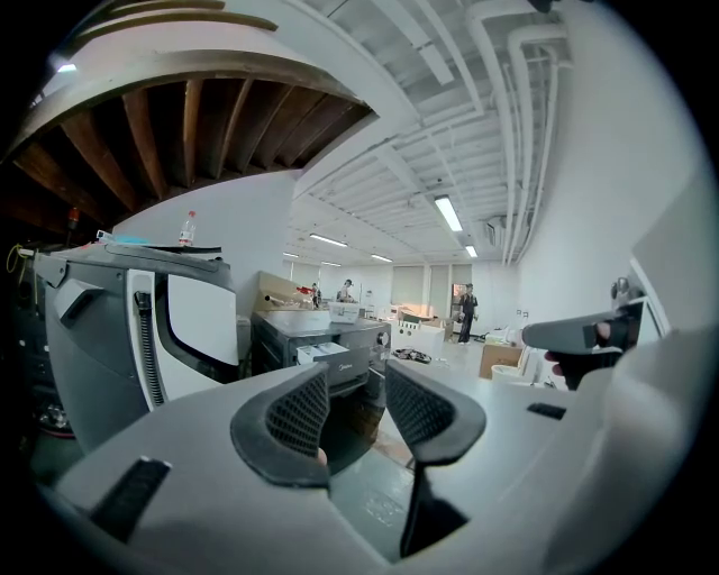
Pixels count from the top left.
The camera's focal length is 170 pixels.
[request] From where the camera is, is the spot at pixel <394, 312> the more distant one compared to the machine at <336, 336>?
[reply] yes
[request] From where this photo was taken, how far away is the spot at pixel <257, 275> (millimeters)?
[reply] 1658 millimeters
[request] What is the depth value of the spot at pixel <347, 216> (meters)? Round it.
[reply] 3.29 meters
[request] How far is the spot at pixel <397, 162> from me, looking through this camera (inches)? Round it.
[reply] 63 inches
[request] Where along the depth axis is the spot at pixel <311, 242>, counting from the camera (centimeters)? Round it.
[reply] 434 centimeters
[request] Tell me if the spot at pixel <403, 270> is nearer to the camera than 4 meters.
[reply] no
